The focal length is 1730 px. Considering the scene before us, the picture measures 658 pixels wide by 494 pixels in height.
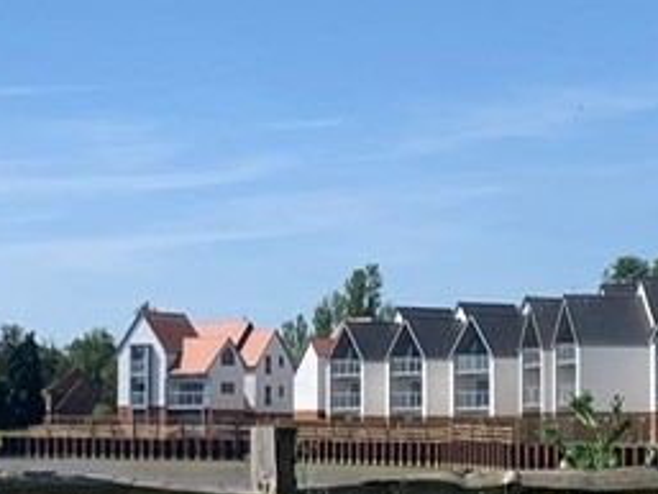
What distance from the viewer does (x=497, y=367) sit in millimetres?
68782

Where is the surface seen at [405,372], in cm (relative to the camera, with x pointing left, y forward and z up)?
(-334, 7531, -547)

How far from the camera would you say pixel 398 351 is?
7558 cm

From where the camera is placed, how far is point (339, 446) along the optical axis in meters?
66.6

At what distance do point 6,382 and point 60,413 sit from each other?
287 centimetres

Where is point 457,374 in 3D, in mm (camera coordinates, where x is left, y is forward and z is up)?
(-5292, 71709, -5314)

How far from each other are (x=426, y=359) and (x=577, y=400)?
224ft

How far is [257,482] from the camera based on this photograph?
468cm

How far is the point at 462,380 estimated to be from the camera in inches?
2813

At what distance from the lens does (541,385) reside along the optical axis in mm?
64815

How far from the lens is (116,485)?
478 centimetres

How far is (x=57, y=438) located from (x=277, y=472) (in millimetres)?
67124

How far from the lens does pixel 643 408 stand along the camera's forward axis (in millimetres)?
62369

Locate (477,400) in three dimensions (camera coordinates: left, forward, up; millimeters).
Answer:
(-6001, 70079, -6229)

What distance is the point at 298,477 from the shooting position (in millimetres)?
4992
